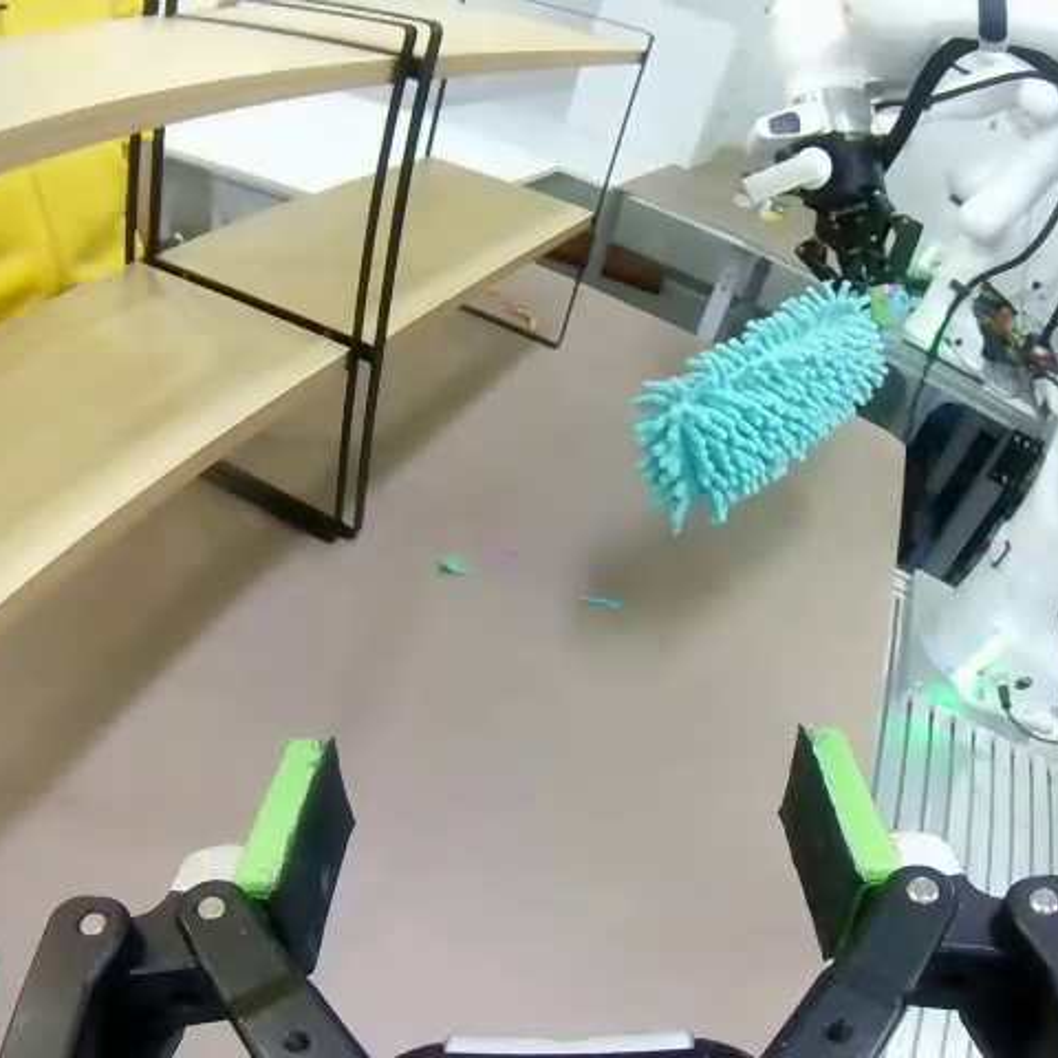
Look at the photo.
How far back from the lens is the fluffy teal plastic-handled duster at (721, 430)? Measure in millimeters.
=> roughly 499 millimeters
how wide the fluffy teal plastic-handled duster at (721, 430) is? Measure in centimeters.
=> roughly 9.6 centimeters
